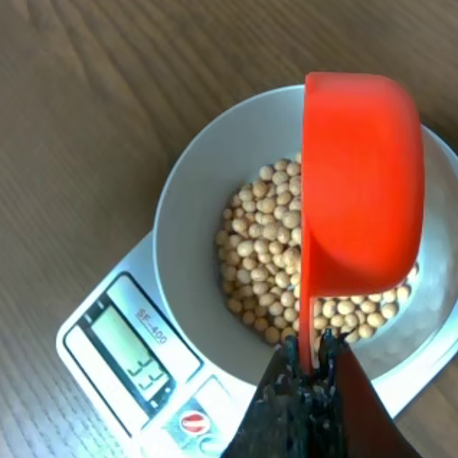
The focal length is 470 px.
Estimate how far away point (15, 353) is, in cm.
27.3
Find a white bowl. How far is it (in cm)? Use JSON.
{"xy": [251, 137], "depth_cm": 20.6}
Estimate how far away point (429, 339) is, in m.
0.16
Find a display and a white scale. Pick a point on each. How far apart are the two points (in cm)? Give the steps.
Display: at (126, 347), depth ~ 24.4 cm
White scale: at (170, 403), depth ~ 23.4 cm
Gap across the image ~ 3.6 cm
Depth gap = 24.4 - 23.4 = 1.0 cm
Straight-line distance = sqrt(gap across the image**2 + depth gap**2) = sqrt(3.6**2 + 1.0**2) = 3.7 cm
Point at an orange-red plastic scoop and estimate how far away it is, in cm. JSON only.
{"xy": [363, 174], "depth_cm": 10.0}
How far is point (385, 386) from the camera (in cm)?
21.2
